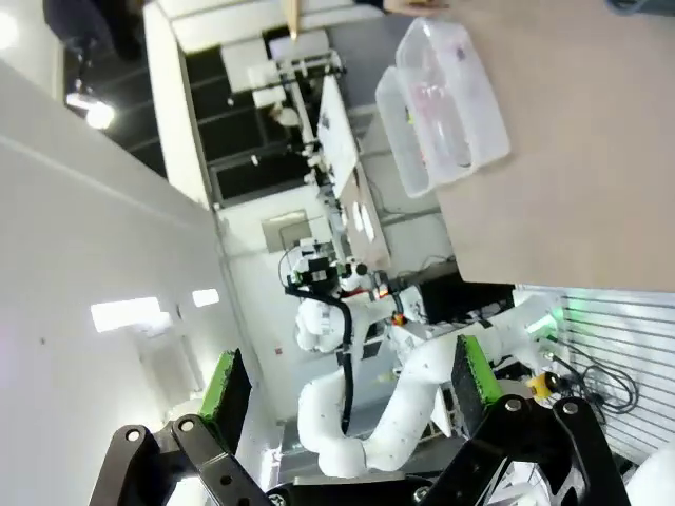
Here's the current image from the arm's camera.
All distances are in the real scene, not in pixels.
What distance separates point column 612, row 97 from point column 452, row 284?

1.84 m

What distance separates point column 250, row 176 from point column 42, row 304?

3.82 m

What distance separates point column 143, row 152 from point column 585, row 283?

5.33 m

